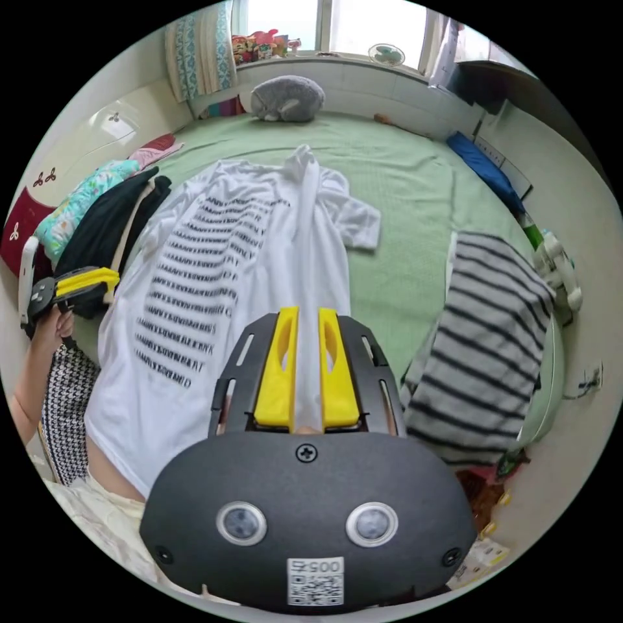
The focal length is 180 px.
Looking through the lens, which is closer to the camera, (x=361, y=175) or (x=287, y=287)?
(x=287, y=287)

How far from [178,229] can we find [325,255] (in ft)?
0.951

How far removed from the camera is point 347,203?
0.827ft

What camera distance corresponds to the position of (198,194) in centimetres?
30.3

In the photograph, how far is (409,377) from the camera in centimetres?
18.9

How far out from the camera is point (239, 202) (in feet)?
0.967

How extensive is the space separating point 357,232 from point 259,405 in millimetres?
261

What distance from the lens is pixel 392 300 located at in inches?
9.02

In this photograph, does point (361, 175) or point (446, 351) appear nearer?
point (446, 351)

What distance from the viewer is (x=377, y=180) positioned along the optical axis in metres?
0.330

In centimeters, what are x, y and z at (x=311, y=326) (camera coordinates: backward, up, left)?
(-20.8, -1.2, 0.2)

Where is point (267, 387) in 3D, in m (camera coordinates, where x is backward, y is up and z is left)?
(-0.069, -0.029, 0.019)

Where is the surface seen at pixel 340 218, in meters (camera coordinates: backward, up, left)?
(-0.250, 0.149, -0.041)

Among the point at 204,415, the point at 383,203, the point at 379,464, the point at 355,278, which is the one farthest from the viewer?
the point at 383,203

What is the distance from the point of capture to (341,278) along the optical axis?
0.224m

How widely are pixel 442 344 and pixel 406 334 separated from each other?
1.96 inches

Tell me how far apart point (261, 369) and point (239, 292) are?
176 mm

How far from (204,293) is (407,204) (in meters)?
0.405

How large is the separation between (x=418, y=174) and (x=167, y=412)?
758 millimetres

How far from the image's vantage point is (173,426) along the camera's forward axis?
0.542ft

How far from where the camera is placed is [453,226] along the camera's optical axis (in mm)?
291

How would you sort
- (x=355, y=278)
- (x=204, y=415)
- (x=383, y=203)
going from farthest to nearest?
(x=383, y=203) → (x=355, y=278) → (x=204, y=415)
